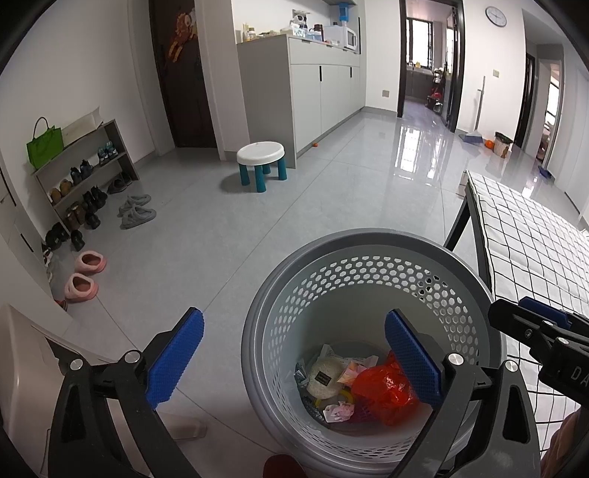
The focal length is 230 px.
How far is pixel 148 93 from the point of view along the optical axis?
1524 mm

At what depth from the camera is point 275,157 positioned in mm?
1110

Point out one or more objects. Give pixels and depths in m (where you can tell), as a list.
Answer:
- grey cabinet (317, 87): 1.296 m
- shoe rack (83, 172)
- grey perforated basket (369, 243): 0.267 m
- red plastic bag (384, 392): 0.231 m
- dark label (324, 377): 0.310 m

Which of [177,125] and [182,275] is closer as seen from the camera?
[182,275]

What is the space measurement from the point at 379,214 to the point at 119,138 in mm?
1927

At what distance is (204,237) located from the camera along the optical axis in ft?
3.205

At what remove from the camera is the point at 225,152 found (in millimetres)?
1542

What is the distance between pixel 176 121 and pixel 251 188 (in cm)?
140.5

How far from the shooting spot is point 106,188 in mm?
1501

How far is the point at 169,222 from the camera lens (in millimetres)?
1082

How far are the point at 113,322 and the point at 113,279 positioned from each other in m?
0.250

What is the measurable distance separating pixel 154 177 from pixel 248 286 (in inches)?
55.50

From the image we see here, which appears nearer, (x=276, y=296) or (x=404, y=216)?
(x=276, y=296)

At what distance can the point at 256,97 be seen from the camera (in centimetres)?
115.3

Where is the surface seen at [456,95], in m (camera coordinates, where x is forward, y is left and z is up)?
(1.881, -2.016, 1.822)

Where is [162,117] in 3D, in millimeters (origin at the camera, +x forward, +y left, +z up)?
(1786, 1334, 1243)

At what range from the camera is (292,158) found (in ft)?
4.419

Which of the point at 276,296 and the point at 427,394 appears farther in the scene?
the point at 276,296
